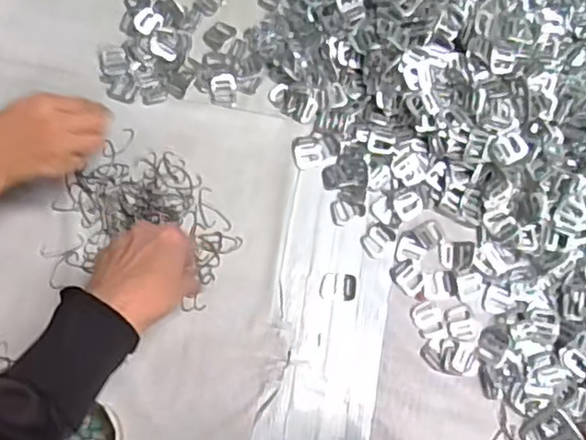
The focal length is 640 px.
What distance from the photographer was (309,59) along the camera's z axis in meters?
0.678

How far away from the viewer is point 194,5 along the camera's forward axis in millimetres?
700

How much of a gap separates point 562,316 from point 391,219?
18.3 cm

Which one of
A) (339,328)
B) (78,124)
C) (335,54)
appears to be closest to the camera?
(78,124)

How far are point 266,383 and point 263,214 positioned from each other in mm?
161

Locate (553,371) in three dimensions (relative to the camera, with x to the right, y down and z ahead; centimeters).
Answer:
(24.1, 14.0, 61.1)

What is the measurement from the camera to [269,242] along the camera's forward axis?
624 millimetres

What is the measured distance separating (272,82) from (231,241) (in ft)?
0.580

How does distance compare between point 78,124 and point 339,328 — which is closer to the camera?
point 78,124

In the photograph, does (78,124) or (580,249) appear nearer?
(78,124)

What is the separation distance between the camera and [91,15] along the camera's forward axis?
0.689m

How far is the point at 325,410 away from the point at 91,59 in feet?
1.417

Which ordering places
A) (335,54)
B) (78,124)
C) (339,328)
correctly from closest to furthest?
(78,124), (339,328), (335,54)

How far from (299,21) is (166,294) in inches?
14.85

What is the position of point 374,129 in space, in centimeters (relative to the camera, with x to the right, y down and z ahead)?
(8.3, -9.3, 66.4)

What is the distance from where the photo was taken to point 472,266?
0.635 metres

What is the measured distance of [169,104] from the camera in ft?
2.165

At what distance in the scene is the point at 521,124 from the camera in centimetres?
64.9

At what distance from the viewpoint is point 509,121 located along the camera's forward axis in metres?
0.645

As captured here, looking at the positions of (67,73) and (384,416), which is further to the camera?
(67,73)

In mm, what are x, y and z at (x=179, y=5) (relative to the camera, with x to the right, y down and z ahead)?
(-124, -233, 689)

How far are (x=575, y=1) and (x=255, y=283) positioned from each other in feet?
1.526

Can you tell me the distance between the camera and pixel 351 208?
64.3 cm
